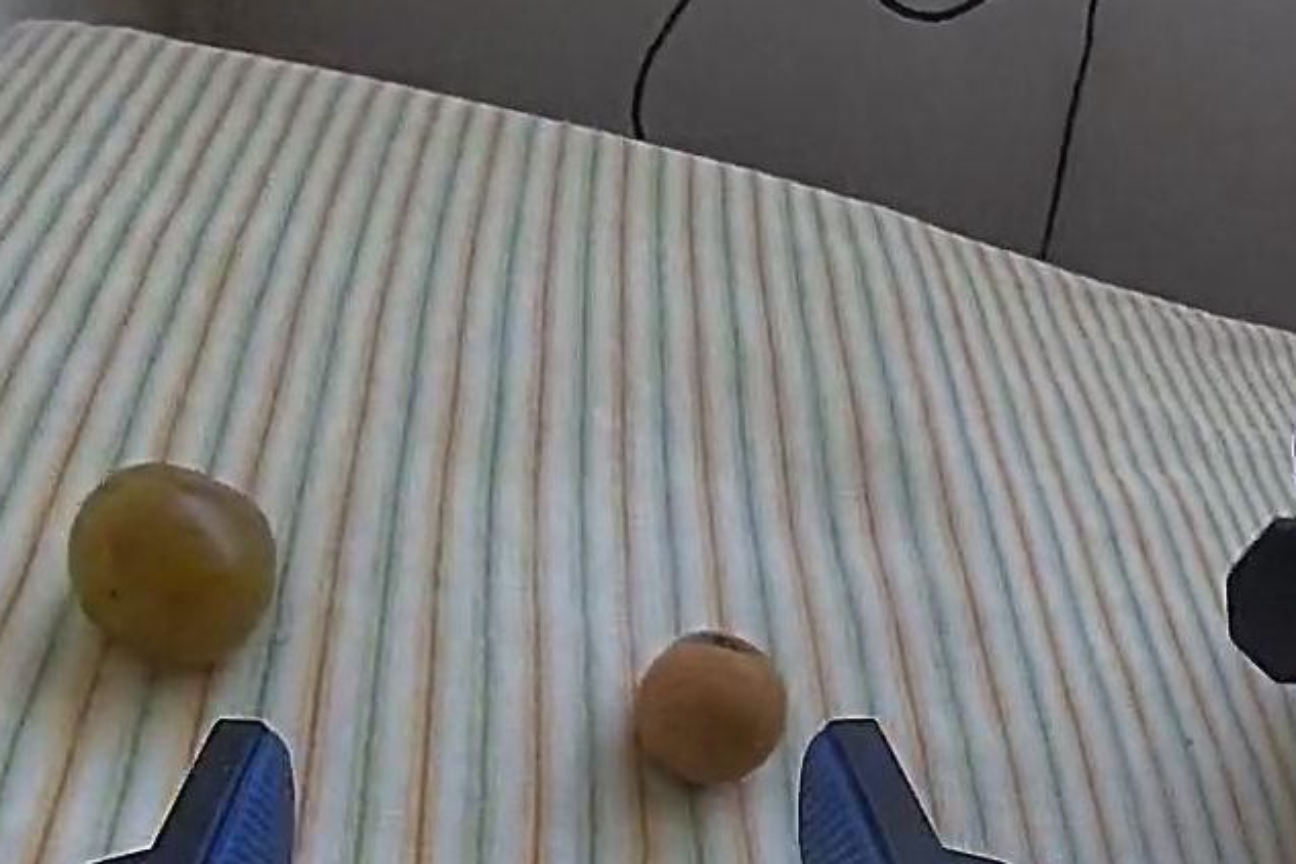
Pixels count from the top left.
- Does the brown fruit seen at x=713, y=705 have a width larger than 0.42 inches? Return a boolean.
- True
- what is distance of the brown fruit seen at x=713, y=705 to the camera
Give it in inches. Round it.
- Its depth is about 8 inches.
